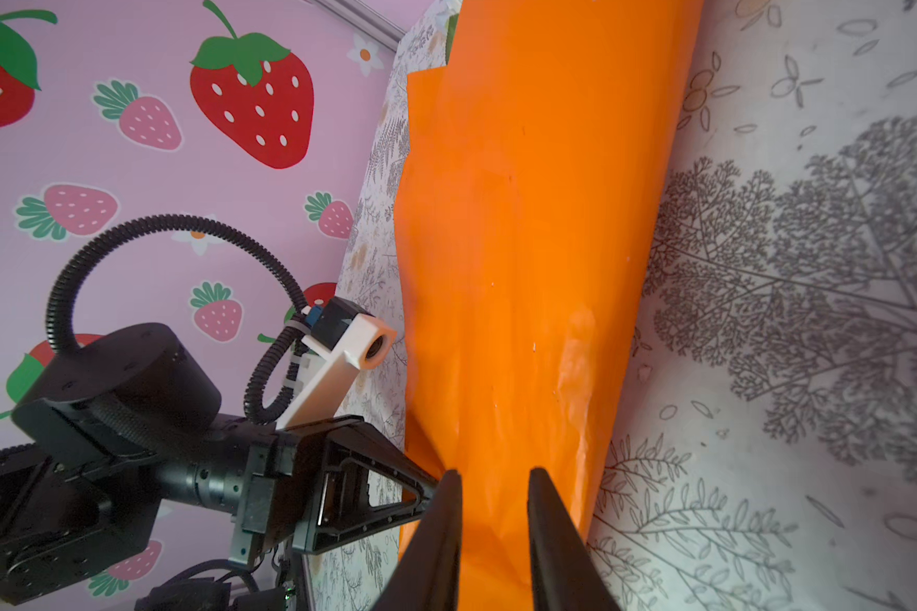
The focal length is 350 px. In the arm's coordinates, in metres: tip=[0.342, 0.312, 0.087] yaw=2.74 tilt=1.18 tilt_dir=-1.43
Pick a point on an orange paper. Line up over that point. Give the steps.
Orange paper: at (543, 119)
Spot straight below the gripper: (637, 483)
Error right in the picture ≈ 0.015 m, after correcting for the viewing angle (in raw pixels, the point is left of the landing spot)
Error up in the picture ≈ 0.131 m
Picture right, in the arm's axes = (cos(yaw), sin(yaw)) = (cos(2.74), sin(2.74)) = (-0.920, 0.391)
Picture up, in the arm's axes = (-sin(yaw), cos(yaw)) = (-0.391, -0.920)
Move = error right * picture right + error up * picture up = 0.015 * (-0.920, 0.391) + 0.131 * (-0.391, -0.920) = (-0.065, -0.115) m
Target = tip + move = (0.342, 0.312) + (-0.065, -0.115) = (0.277, 0.197) m
Distance to move = sqrt((-0.065)^2 + (-0.115)^2) = 0.132 m
Lined up already (within 0.02 m)? 0.132 >= 0.02, so no
